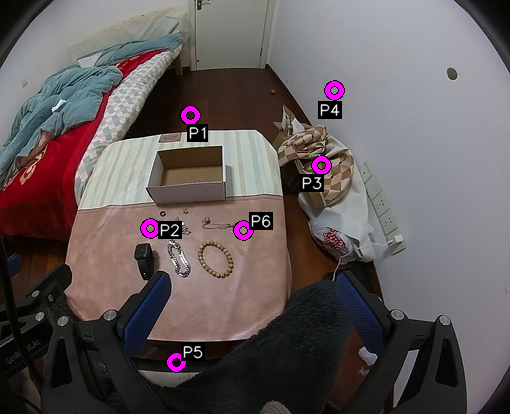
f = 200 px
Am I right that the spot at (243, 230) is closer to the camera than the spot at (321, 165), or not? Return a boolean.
True
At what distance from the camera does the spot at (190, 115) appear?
Roughly 135.8 centimeters
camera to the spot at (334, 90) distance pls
Roughly 91.8 centimeters
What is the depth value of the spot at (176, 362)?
Roughly 32.5 centimeters
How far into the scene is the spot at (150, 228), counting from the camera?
Roughly 41.9 centimeters
